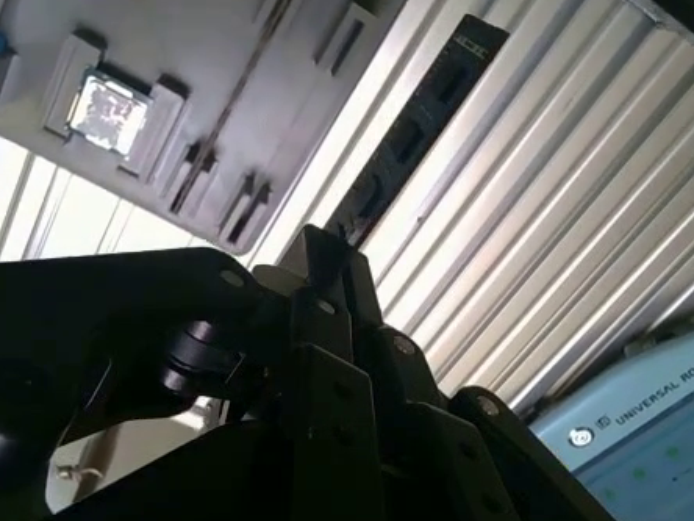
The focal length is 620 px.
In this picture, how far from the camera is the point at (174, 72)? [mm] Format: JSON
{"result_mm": 322}
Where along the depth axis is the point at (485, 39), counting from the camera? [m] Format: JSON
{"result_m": 0.135}
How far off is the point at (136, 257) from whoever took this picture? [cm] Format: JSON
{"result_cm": 10.2}
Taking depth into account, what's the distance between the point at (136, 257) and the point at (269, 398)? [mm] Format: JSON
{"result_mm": 33}
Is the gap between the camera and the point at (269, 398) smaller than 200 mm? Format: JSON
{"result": true}
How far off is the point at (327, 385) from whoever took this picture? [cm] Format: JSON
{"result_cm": 8.9}
